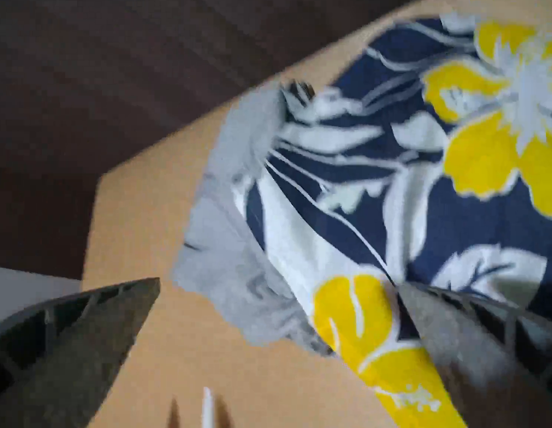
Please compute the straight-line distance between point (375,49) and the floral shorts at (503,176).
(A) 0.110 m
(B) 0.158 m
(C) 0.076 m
(B)
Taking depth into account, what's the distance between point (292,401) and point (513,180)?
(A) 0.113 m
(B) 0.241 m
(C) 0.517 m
(B)
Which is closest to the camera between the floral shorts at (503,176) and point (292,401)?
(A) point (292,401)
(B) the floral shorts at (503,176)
(B)
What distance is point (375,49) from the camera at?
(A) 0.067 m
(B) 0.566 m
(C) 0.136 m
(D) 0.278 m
(D)
